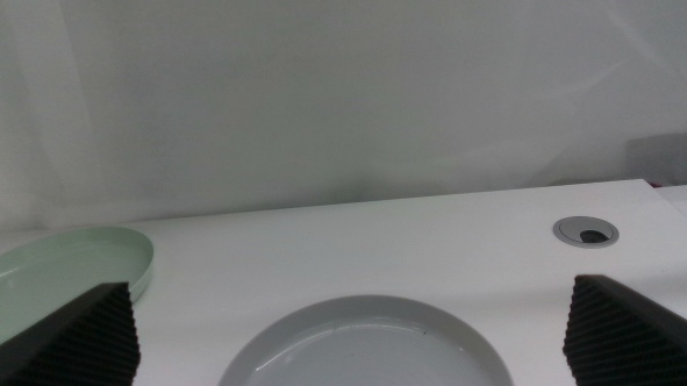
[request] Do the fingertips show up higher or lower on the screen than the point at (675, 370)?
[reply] In the photo, the fingertips appear higher than the point at (675, 370).
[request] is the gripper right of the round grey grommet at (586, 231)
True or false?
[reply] False
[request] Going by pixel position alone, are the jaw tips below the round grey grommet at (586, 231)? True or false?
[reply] True.
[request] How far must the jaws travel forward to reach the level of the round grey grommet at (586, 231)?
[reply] About 354 mm, forward only.
